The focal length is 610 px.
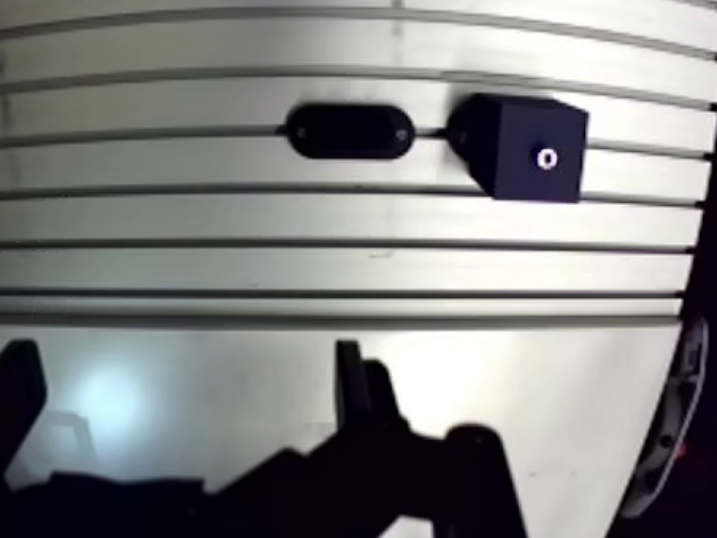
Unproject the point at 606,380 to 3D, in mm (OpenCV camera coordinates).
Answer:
(269, 117, 609)

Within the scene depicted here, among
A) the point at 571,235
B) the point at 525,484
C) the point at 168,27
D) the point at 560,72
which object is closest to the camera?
the point at 168,27

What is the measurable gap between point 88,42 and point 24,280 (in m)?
0.239

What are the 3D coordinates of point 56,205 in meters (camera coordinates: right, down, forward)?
(-0.273, -0.059, 0.502)

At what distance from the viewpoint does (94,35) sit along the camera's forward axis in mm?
448

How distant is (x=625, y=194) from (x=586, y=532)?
44.4 cm

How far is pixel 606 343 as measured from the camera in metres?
0.593

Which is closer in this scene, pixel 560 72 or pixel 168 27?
pixel 168 27

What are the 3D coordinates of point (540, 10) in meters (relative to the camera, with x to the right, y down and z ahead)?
(0.159, -0.220, 0.472)

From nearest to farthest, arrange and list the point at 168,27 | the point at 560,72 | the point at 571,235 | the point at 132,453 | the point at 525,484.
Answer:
the point at 168,27 < the point at 560,72 < the point at 571,235 < the point at 132,453 < the point at 525,484

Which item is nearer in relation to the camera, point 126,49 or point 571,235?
point 126,49

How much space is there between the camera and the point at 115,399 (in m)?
0.570

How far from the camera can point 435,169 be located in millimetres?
520

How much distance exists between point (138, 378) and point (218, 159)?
23.2cm

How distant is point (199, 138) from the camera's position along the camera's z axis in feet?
1.617

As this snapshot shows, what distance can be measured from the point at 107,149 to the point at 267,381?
0.866 ft

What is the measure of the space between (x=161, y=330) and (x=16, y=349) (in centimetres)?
41.1

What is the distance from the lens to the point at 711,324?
178.5cm

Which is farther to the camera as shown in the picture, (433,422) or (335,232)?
(433,422)

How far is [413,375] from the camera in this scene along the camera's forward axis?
1.915 ft

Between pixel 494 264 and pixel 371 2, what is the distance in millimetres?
259

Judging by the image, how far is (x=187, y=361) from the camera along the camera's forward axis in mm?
559

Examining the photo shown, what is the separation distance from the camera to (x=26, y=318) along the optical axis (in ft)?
1.758
